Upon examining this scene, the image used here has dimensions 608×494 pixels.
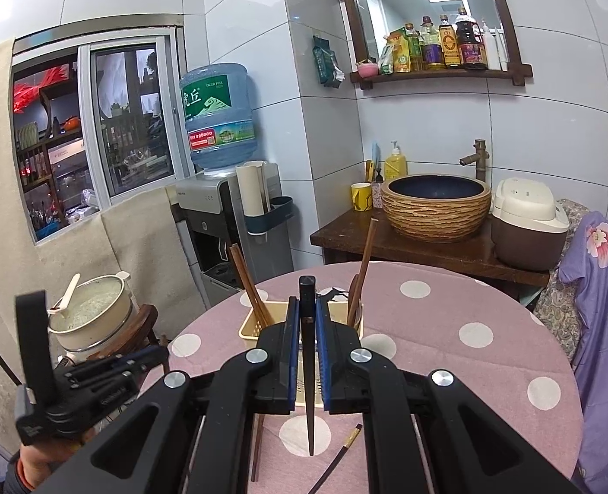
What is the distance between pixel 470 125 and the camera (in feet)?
2.645

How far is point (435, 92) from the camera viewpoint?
2.727ft

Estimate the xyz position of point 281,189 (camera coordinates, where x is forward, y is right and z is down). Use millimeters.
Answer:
(1028, -88, -224)

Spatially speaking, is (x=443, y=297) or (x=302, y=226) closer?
(x=443, y=297)

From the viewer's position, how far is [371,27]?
840 millimetres

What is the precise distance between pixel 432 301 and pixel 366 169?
2.569 ft

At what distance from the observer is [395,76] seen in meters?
0.828

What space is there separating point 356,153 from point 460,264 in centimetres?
69.9

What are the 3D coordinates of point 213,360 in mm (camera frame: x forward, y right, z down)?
(453, -171, 217)

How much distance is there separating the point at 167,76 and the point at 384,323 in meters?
1.208

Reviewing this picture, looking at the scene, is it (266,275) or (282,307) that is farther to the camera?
(266,275)

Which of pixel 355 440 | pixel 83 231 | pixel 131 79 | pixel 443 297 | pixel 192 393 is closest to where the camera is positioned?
pixel 192 393

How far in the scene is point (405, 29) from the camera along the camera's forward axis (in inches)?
27.82

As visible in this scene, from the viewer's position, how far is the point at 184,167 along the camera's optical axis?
1.049 metres

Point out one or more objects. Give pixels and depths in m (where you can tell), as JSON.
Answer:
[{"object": "gold band", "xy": [352, 437]}, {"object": "basin", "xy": [436, 204], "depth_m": 0.648}, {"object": "black chopstick", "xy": [308, 373]}, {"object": "basket", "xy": [254, 330]}, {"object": "water dispenser", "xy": [220, 200]}]

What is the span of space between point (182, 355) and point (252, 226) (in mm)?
499

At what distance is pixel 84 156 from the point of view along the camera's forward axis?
0.746 metres

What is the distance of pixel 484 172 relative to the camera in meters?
0.788
